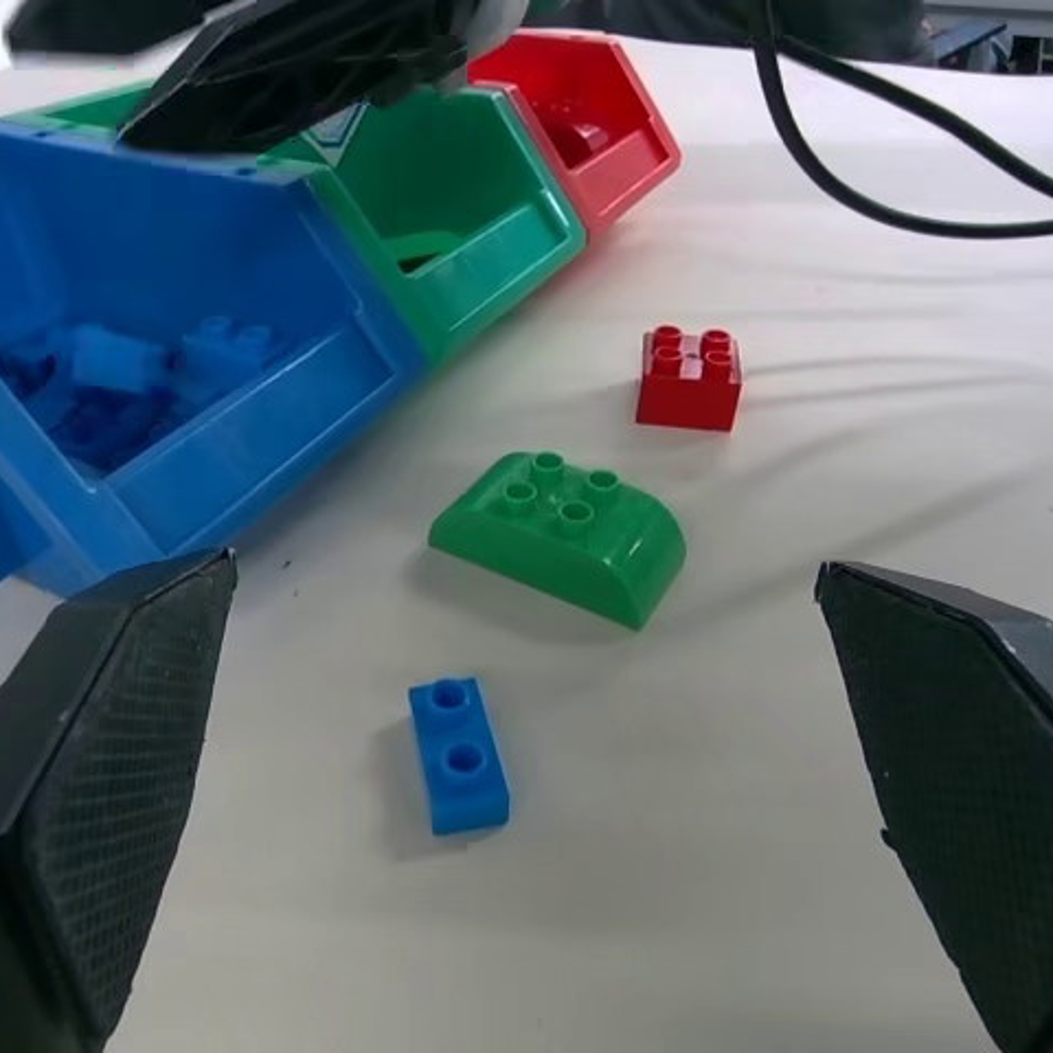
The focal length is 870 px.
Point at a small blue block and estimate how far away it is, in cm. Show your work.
Position in the image: (463, 777)
Edge pixels: (447, 678), (474, 827)
Span in pixels = √((474 − 447)² + (827 − 678)²) = 151 px
Physical span ≈ 3.3 cm
Depth = focal length × physical span ÷ span in pixels = 870 × 3.3 ÷ 151 = 19.0 cm
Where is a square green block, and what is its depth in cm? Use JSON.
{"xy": [463, 257], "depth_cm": 29.5}
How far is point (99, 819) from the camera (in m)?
0.066
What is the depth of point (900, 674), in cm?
8.5
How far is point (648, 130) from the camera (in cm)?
42.4
